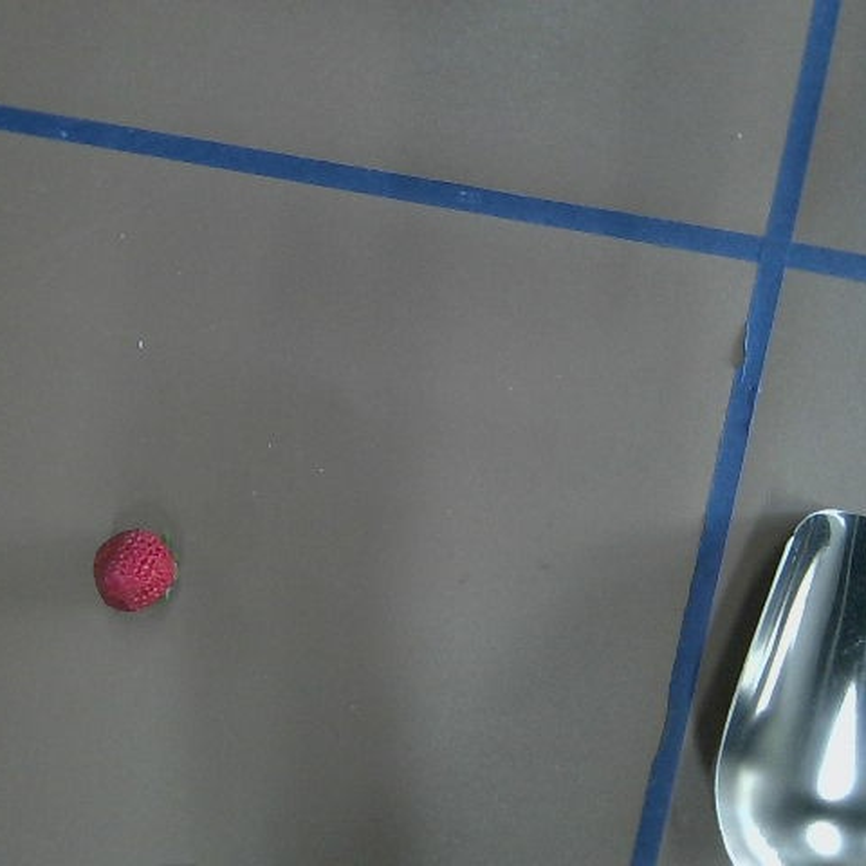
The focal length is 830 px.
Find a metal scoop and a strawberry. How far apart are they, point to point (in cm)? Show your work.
Metal scoop: at (838, 767), depth ≈ 31.2 cm
Strawberry: at (136, 569), depth ≈ 31.9 cm
Gap across the image ≈ 27.5 cm
Depth gap = 31.9 − 31.2 = 0.7 cm
Distance = √(gap across the image² + depth gap²) = √(27.5² + 0.7²) = 27.5 cm
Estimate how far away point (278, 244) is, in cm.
33.4
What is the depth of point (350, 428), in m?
0.334
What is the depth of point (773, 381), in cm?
32.3
